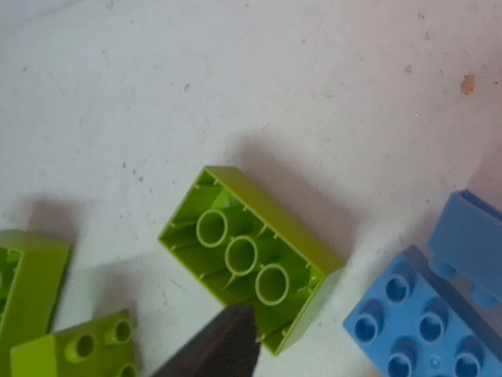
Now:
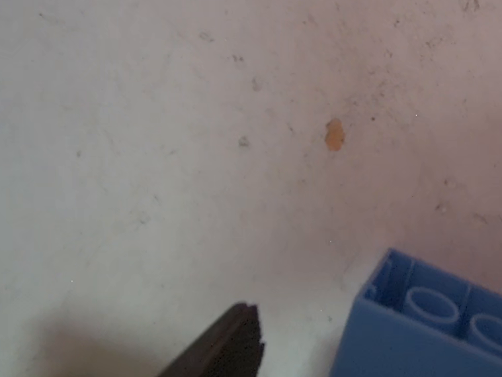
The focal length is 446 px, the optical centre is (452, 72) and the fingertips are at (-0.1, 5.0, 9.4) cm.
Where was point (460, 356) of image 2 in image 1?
out of view
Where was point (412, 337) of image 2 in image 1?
[488, 224]
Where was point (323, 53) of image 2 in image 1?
[476, 31]
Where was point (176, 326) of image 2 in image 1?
[328, 169]
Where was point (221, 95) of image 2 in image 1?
[403, 35]
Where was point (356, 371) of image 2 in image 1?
[445, 236]
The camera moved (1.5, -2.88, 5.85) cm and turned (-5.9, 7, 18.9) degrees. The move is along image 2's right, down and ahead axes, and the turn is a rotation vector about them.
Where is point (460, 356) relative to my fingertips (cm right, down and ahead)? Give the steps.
Same point in image 1: out of view, so can't triangulate
Depth by eye ≈ 9.3 cm
Right of the camera ≈ 0.2 cm
Down from the camera ≈ 5.5 cm
Offset = (right, down, depth) − fingertips = (0.2, 5.5, 9.3) − (-0.1, 5.0, 9.4) = (0.3, 0.5, -0.1) cm
Is that point where the fingertips would close? yes
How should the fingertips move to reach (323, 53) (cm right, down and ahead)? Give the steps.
Same point in image 1: (476, 31)
Lens distortion: small
With the camera's turn undone = (476, 31) rotated by (5.9, -7, -18.9) degrees = (400, -12)
Shift in x = 400 − 323 = 77 px
Pixels from centre = 400 − 452 = -52 px
Depth = (focal length × move right − pixels from centre × move ahead) / shift = (446 × 1.5 − (-52) × 5.85) / 77 = (669 − (-304.2)) / 77 = 973.2 / 77 = 12.6 cm
Right of the camera = (x − centre x) × depth / focal length = (323 − 452) × 12.6 / 446 = -3.6 cm
Down from the camera = (y − centre y) × depth / focal length = (53 − 72) × 12.6 / 446 = -0.5 cm
Offset = (right, down, depth) − fingertips = (-3.6, -0.5, 12.6) − (-0.1, 5.0, 9.4) = (-3.5, -5.5, 3.2) cm
Is that point where the fingertips would close? no
